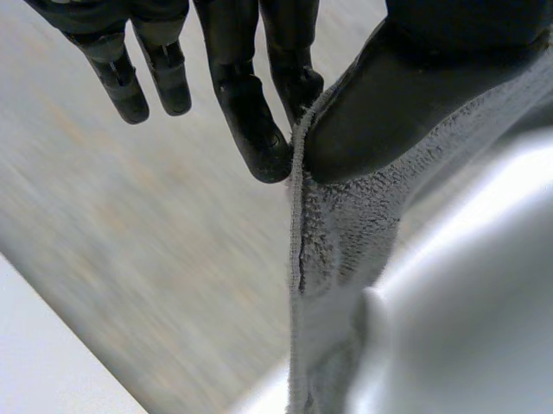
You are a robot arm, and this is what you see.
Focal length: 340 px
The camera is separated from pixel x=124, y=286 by 60 centimetres.
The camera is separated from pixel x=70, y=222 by 59 centimetres.
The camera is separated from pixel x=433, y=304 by 50 centimetres.
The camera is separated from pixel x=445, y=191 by 68 centimetres.
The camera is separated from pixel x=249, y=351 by 63 centimetres.
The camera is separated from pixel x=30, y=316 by 54 centimetres.
